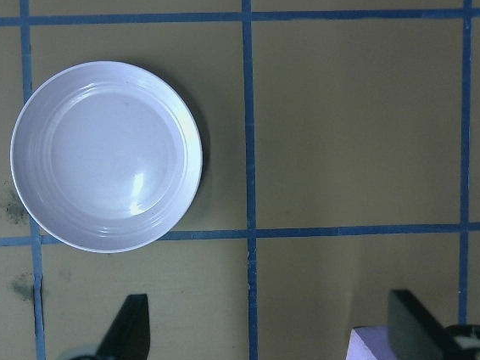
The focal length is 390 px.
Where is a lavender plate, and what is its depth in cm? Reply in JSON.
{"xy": [106, 156], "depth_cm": 43.1}
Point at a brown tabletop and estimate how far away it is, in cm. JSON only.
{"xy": [351, 125], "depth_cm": 43.5}
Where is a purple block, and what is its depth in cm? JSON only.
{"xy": [377, 347], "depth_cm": 40.1}
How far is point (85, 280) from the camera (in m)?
0.440
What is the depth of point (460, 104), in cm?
43.6
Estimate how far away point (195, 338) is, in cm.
44.5
